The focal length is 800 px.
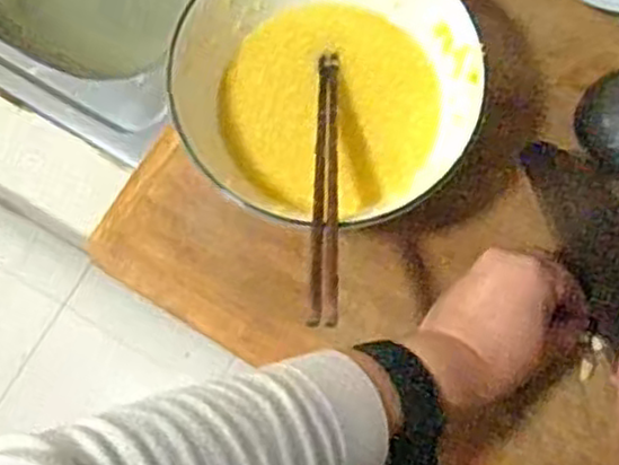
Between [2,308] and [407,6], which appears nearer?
[407,6]

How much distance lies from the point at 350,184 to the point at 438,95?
86 millimetres

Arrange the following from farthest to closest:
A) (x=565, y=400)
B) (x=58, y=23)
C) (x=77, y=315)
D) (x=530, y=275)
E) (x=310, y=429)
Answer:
(x=77, y=315)
(x=58, y=23)
(x=565, y=400)
(x=530, y=275)
(x=310, y=429)

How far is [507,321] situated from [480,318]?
16 millimetres

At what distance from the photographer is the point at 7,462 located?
11.99 inches

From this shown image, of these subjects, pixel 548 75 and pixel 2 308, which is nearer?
pixel 548 75

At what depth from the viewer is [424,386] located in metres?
0.424

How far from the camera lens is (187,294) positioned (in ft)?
1.821

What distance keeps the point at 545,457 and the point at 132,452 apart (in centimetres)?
29.0

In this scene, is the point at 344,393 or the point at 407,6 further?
the point at 407,6

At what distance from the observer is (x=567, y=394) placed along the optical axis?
1.687 feet

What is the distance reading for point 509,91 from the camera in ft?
1.854

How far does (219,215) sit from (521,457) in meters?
0.262

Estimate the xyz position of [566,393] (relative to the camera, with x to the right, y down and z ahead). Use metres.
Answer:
(0.170, 0.106, 0.515)

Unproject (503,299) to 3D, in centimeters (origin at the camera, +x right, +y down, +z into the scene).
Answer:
(11.3, 3.9, 45.8)

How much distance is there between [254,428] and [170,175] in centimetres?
26.4

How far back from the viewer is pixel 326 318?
430 millimetres

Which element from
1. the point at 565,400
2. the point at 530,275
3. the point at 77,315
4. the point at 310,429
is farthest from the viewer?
the point at 77,315

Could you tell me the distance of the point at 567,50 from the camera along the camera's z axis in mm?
569

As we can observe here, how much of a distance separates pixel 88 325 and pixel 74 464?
119.5 cm

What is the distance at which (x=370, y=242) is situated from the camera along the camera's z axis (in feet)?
1.826

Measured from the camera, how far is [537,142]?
0.555 meters

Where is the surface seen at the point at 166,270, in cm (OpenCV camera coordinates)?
(-9.8, 2.6, 56.2)
